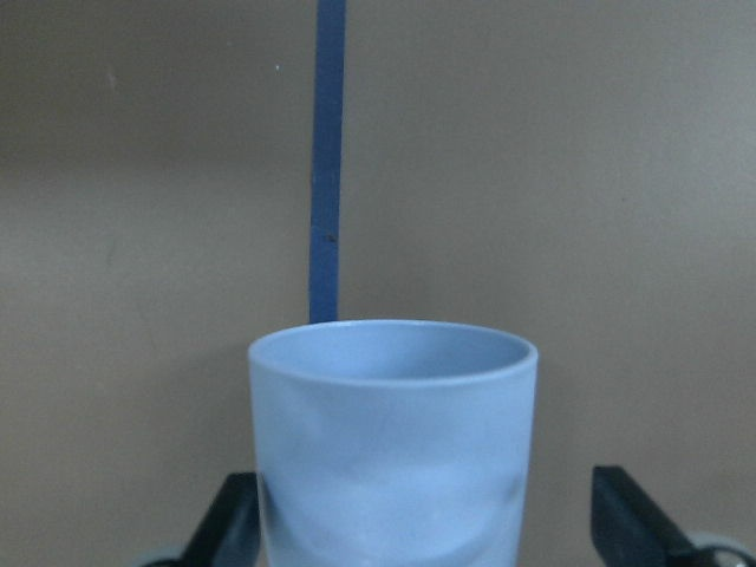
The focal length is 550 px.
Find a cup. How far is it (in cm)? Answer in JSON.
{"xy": [395, 424], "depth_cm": 14.0}
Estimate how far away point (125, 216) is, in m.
0.19
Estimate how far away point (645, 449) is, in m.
0.20
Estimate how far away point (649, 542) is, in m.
0.11
